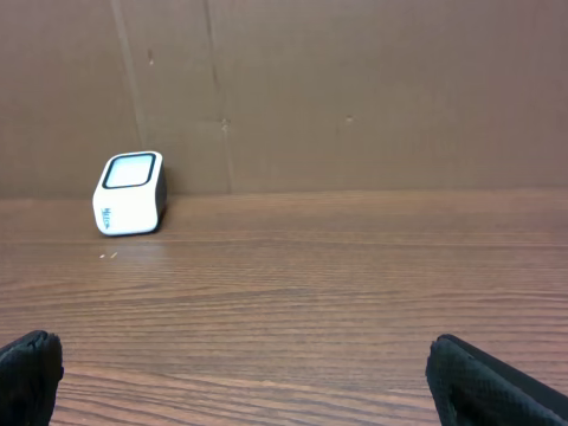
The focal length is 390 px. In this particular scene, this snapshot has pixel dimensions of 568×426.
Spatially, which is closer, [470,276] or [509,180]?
[470,276]

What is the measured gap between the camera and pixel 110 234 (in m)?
0.52

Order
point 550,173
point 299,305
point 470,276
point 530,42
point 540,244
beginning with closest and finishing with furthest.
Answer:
point 299,305, point 470,276, point 540,244, point 530,42, point 550,173

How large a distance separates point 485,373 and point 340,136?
53.5 centimetres

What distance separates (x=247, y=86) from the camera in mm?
571

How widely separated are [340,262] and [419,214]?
158 mm

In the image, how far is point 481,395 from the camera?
7.9 centimetres

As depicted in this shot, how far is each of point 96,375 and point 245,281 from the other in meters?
0.17

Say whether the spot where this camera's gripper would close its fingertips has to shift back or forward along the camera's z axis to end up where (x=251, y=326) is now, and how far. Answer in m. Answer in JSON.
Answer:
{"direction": "forward", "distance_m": 0.266}

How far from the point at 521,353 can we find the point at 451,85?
0.36 meters

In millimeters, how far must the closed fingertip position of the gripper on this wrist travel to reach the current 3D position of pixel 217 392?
232

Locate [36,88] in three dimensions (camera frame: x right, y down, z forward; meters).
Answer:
(-0.421, -0.212, 0.609)

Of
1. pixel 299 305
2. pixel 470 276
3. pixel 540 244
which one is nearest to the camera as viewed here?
pixel 299 305

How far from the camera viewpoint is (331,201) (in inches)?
23.43

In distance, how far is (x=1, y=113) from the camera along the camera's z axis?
2.093 feet

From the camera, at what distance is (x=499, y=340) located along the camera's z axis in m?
0.34

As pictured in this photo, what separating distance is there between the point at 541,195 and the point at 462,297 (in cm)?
28.3

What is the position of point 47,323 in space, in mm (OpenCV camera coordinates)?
(-244, 115, 373)

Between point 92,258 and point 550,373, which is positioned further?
point 92,258

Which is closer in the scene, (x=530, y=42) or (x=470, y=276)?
(x=470, y=276)

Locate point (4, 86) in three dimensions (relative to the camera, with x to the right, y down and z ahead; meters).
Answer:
(-0.485, -0.219, 0.615)

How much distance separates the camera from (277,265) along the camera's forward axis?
1.469 feet

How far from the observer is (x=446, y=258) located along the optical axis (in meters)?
0.44

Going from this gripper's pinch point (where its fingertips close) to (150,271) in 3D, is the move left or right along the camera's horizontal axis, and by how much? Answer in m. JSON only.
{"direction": "left", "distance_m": 0.151}

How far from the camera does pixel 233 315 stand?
375 millimetres

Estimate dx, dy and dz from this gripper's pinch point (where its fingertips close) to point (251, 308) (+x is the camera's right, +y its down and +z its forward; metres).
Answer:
(-0.024, 0.061, 0.289)

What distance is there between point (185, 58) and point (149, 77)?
0.07 m
